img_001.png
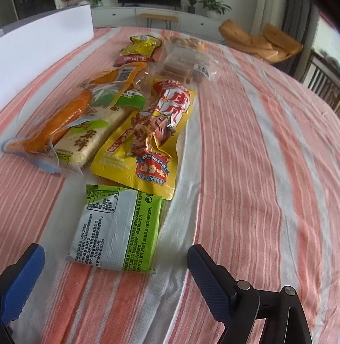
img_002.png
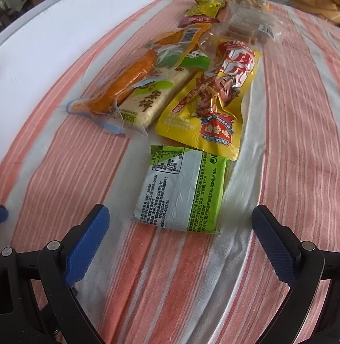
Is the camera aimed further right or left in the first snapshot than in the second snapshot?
Right.

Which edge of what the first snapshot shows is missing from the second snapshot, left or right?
Right.

